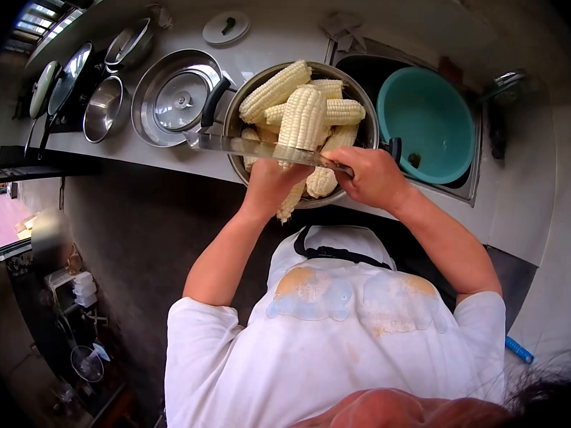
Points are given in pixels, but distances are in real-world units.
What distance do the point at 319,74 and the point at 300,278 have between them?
0.38 metres

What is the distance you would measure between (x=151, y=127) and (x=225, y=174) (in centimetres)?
28.2

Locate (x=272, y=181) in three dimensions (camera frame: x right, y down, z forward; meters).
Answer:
(-0.017, -0.044, 0.290)

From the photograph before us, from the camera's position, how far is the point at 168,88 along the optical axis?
50.2 centimetres

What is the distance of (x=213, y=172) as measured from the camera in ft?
1.89

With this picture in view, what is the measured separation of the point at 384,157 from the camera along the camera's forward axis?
25.6 centimetres

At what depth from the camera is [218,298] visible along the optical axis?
12.19 inches

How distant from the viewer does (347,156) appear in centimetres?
25.7

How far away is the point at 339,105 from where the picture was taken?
0.37m

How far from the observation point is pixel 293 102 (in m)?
0.28

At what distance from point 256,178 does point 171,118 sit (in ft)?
1.38

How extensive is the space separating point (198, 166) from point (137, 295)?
1630mm

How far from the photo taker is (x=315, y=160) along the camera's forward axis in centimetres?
30.6

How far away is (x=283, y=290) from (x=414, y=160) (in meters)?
0.66

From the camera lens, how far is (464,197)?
20.80 inches

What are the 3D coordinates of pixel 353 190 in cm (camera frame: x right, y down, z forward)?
(8.9, -3.1, 27.9)

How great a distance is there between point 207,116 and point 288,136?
195mm

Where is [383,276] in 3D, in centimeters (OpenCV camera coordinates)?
(13.7, 8.8, 27.5)
